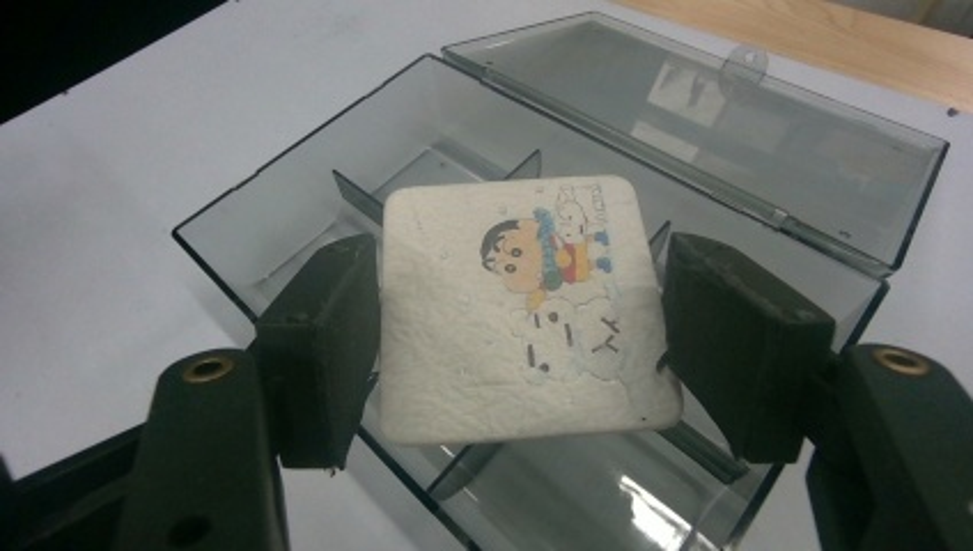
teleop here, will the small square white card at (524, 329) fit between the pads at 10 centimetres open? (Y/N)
Y
